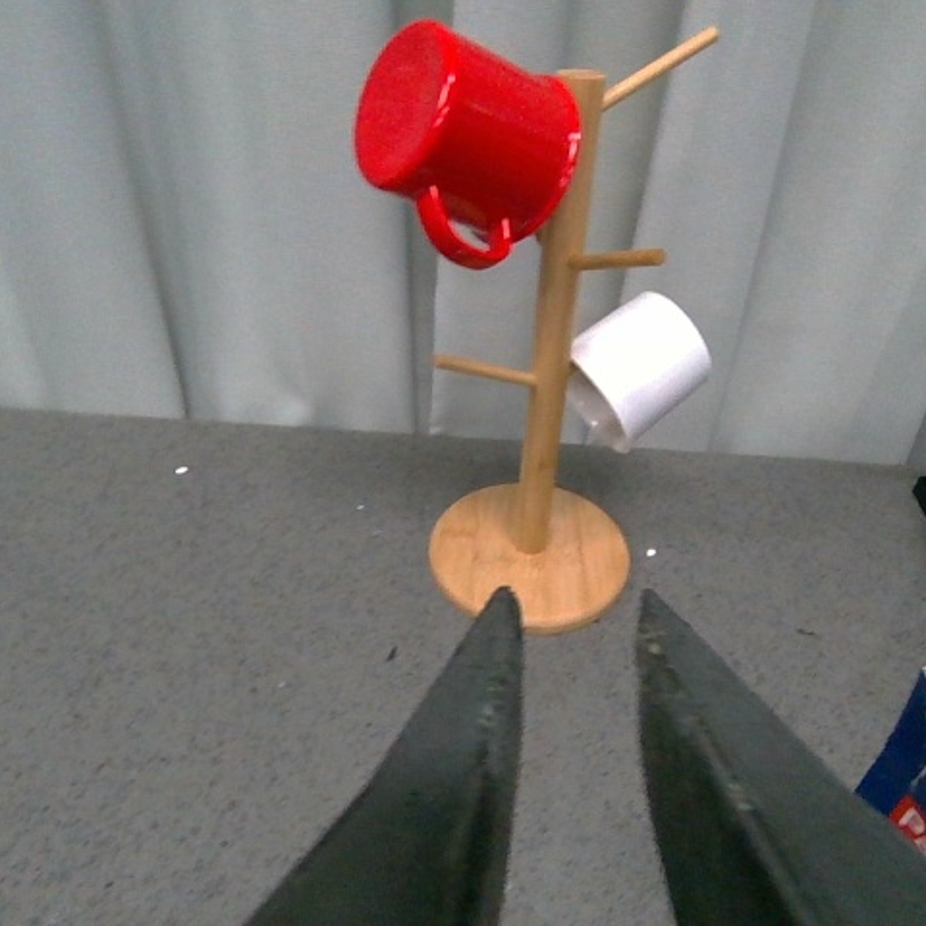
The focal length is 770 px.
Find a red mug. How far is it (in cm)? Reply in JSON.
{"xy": [465, 134], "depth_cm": 29.1}
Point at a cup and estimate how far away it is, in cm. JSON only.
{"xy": [641, 357], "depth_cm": 41.7}
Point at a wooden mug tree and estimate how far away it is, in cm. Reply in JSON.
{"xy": [525, 535], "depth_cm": 48.8}
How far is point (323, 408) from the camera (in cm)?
60.8
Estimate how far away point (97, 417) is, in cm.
61.2
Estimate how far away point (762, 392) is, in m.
0.596
